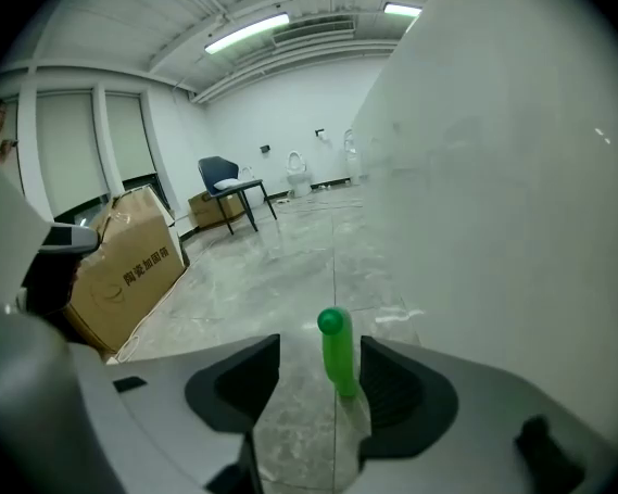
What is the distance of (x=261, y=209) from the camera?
2716mm

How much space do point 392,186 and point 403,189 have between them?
7.1 centimetres

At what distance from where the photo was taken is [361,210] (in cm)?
131.3

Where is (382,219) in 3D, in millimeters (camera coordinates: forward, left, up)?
(561, -268, 102)

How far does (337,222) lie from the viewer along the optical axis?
117.2cm

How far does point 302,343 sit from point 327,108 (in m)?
3.791

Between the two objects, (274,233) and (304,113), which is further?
(304,113)

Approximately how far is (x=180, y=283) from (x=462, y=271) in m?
1.299

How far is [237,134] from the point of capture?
121.71 inches

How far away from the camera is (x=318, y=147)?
3075 millimetres

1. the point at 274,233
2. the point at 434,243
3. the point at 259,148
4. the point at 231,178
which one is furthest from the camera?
the point at 259,148

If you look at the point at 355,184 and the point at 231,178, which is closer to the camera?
the point at 231,178

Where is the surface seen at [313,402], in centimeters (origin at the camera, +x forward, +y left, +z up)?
(25.2, -0.4, -31.4)

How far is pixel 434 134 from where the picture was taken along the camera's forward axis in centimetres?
16.3

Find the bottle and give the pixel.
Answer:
(337, 354)

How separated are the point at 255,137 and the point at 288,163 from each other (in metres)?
1.058

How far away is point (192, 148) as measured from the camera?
2.542 m

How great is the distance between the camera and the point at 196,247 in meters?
1.663
